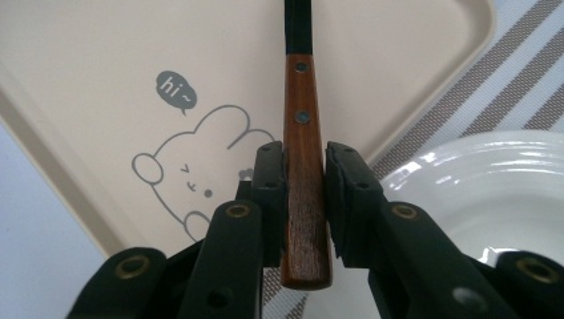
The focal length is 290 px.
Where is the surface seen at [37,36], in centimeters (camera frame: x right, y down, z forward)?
(-16.3, -8.2, 19.2)

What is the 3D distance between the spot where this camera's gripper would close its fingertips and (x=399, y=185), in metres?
0.046

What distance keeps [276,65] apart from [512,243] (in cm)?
16.1

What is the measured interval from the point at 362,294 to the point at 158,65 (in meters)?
0.173

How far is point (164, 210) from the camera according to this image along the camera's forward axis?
0.530ft

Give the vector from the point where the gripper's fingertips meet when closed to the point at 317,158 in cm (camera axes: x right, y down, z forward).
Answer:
(0.3, -0.7, -1.9)

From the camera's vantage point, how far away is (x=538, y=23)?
185 mm

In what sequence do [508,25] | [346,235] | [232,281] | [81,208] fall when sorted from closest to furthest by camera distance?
1. [232,281]
2. [346,235]
3. [81,208]
4. [508,25]

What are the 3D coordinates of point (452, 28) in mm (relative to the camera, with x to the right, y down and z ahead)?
(109, -83, 182)

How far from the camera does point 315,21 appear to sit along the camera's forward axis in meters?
0.187

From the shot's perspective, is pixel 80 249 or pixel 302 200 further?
pixel 80 249

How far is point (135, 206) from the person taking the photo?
0.533 feet

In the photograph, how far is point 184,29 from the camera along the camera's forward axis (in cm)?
18.9

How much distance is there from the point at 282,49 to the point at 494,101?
5.22 inches

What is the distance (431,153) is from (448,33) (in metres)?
0.099

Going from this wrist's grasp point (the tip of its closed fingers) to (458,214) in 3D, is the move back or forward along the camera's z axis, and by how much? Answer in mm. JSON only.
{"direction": "forward", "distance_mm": 22}

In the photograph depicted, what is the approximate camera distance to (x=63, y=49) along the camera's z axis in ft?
0.619

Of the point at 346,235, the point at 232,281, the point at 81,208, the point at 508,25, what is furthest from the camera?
the point at 508,25

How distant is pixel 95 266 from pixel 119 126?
80 mm

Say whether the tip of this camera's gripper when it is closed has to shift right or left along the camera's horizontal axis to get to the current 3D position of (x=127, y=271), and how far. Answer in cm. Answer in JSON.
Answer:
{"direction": "left", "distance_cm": 3.9}

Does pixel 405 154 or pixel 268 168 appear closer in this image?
pixel 268 168

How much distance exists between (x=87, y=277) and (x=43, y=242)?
0.033 meters

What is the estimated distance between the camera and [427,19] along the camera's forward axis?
0.184m

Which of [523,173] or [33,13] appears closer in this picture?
[523,173]

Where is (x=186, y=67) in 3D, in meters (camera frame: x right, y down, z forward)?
(-0.060, -0.058, 0.182)

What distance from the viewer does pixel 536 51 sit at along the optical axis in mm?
180

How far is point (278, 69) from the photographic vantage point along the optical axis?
180 millimetres
